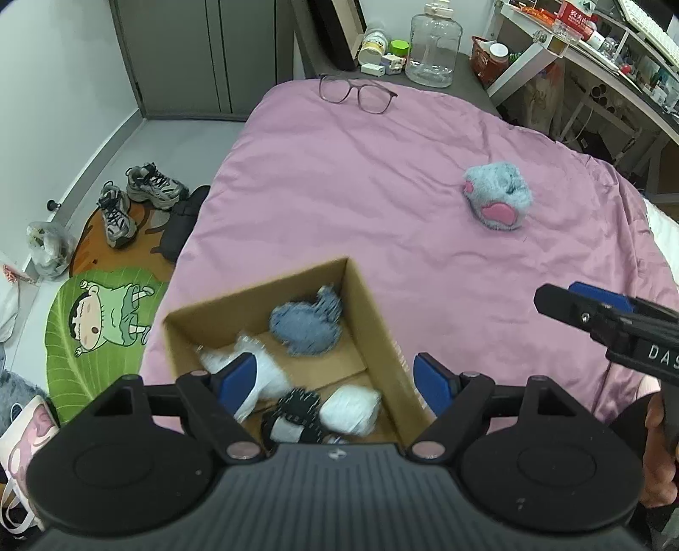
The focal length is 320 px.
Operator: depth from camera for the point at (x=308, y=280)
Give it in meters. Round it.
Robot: I'd say 0.25 m.
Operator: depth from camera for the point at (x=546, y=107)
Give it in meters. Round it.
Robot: I'd say 0.69 m.
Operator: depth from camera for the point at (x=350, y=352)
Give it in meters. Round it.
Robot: I'd say 0.30 m.
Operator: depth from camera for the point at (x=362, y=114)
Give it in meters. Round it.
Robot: I'd say 0.47 m.
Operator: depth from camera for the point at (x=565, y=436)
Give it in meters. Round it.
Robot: I'd say 0.05 m.
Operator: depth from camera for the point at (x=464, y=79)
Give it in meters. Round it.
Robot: I'd say 0.66 m.
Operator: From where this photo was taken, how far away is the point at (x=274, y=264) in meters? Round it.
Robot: Estimated at 0.34 m.
